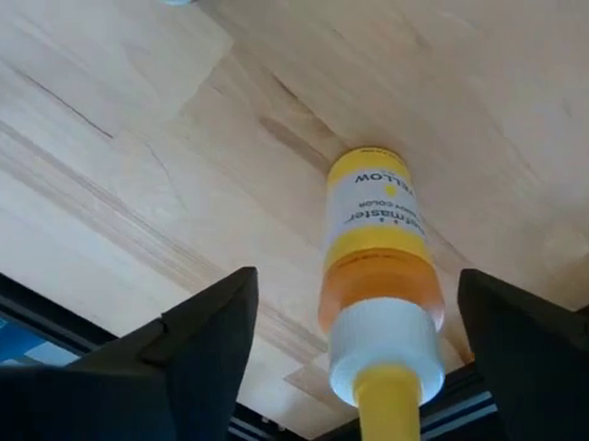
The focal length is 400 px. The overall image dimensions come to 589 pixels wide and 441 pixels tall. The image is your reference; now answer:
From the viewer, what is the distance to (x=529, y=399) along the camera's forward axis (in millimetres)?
73

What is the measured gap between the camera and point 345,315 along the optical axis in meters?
0.096

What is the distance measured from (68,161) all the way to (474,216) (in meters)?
0.181

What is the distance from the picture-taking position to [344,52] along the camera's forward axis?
5.54 inches

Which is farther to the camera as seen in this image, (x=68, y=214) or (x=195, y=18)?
(x=68, y=214)

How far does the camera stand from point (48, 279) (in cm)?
22.8

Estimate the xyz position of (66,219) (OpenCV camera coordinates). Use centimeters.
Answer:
(-10.9, 0.0, 20.1)

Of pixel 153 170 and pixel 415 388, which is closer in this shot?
pixel 415 388

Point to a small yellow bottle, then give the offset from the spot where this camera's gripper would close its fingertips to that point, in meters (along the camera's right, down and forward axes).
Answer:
[373,265], offset (0.001, -0.007, -0.007)

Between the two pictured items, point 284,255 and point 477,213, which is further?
point 284,255

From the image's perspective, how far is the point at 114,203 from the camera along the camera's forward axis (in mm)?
192

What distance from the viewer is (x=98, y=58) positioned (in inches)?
6.02

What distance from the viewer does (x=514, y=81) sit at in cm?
13.8

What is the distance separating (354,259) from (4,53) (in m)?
0.153

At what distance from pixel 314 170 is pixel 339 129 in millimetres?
21

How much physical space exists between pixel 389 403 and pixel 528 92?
0.123m

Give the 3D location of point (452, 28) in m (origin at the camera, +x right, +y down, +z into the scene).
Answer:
(0.054, -0.066, 0.132)

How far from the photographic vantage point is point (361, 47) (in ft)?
0.455
